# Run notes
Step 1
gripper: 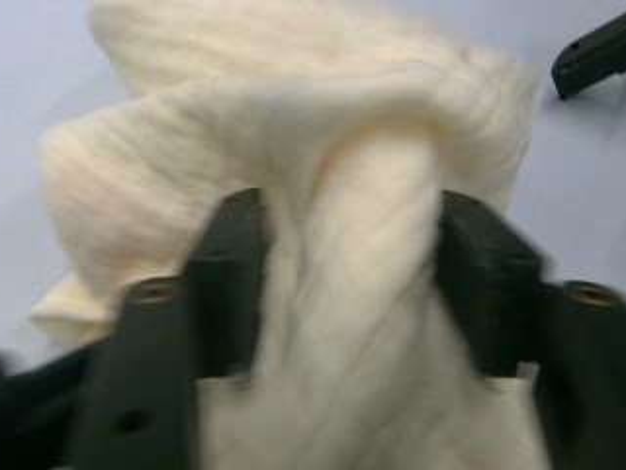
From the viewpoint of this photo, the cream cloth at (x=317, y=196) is 10.0 centimeters away.
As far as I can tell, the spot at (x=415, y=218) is 9.4 centimeters from the camera.
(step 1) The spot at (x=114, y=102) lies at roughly 16.3 centimeters from the camera.
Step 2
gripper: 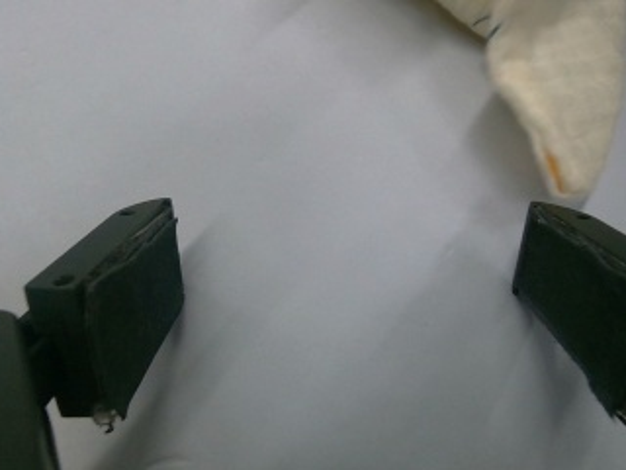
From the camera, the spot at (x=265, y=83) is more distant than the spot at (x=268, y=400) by 4.0 centimeters.
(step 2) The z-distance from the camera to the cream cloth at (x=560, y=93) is 10.1 centimeters.
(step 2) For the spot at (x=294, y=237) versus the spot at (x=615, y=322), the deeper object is the spot at (x=294, y=237).
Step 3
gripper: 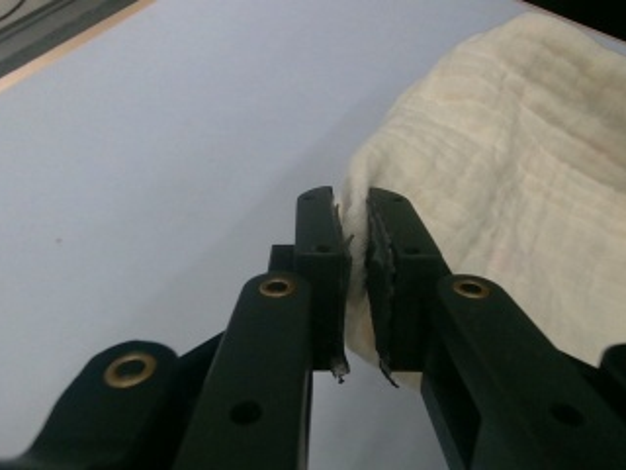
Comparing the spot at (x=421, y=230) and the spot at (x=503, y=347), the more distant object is the spot at (x=421, y=230).
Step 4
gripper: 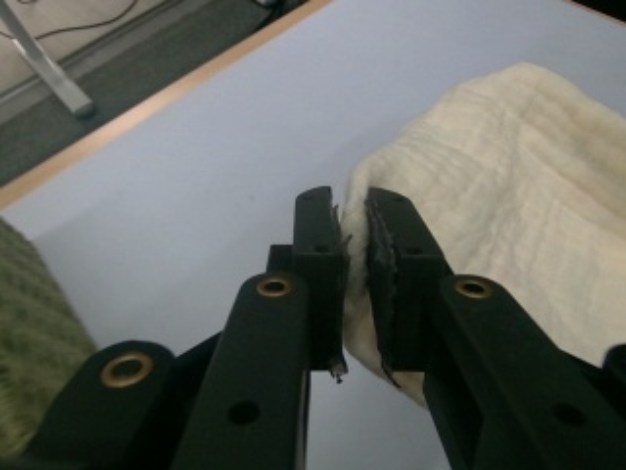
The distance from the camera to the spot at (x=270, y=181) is 31.5 centimeters.
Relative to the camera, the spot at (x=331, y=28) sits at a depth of 40.1 centimeters.
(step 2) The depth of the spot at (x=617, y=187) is 11.8 centimeters.
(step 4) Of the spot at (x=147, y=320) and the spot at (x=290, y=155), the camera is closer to the spot at (x=147, y=320).
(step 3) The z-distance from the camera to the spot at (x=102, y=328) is 20.4 centimeters.
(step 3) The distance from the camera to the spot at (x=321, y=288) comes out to 8.4 centimeters.
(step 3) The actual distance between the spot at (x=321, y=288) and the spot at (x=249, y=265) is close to 14.0 centimeters.
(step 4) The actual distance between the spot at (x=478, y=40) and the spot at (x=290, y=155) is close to 20.8 centimeters.
